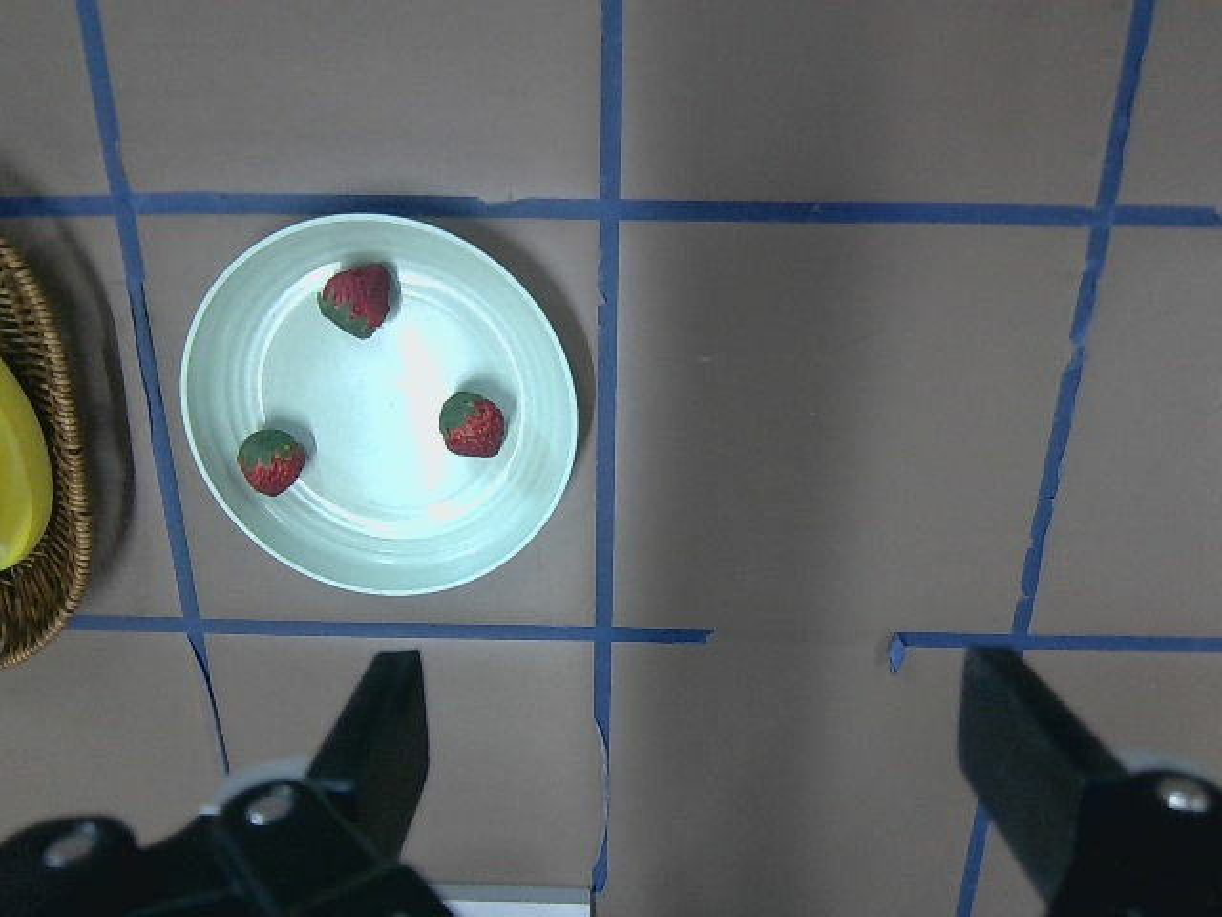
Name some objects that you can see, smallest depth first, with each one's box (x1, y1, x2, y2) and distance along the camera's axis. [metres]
- red strawberry: [317, 264, 390, 338], 0.414 m
- red strawberry: [439, 392, 506, 458], 0.431 m
- yellow banana: [0, 361, 53, 571], 0.439 m
- red strawberry: [237, 428, 307, 497], 0.444 m
- light green plate: [181, 214, 579, 594], 0.477 m
- brown wicker basket: [0, 237, 92, 667], 0.481 m

